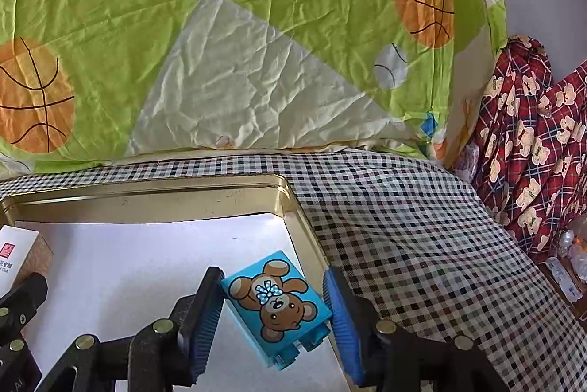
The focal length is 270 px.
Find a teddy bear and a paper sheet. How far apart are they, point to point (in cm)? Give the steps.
Teddy bear: at (270, 295), depth ≈ 10.5 cm
Paper sheet: at (115, 279), depth ≈ 17.6 cm
Difference in the image plane ≈ 11.9 cm
Depth difference = 17.6 − 10.5 = 7.1 cm
Total distance = √(difference in the image plane² + depth difference²) = √(11.9² + 7.1²) = 13.9 cm
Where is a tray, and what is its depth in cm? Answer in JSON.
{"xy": [203, 197], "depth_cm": 22.5}
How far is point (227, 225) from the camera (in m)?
0.232
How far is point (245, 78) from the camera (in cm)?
29.0
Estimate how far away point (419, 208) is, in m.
0.285
